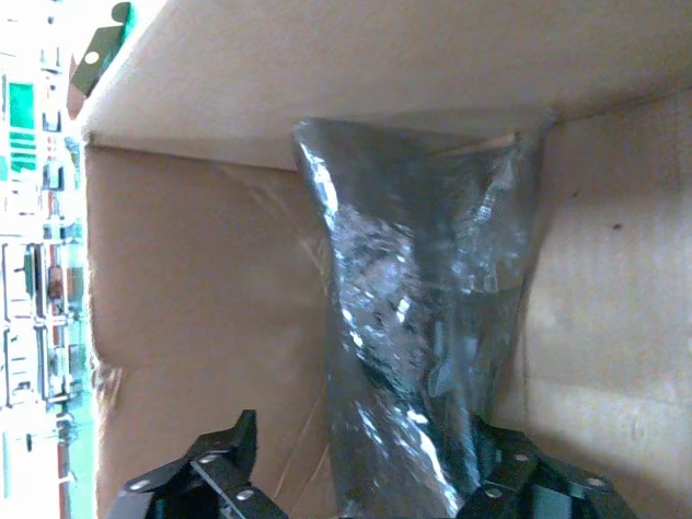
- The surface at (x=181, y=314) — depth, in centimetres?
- I'd estimate 21.4 centimetres.
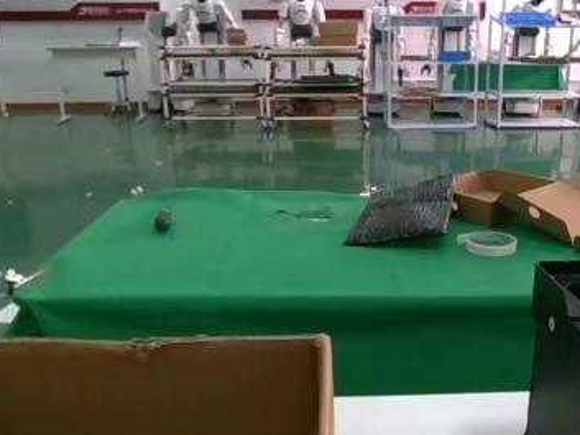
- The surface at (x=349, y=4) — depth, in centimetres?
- I'd estimate 763.9 centimetres.
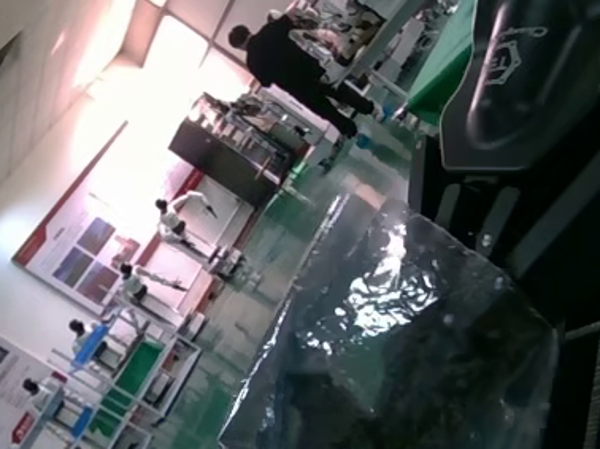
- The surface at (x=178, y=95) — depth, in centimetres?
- I'd estimate 988.3 centimetres.
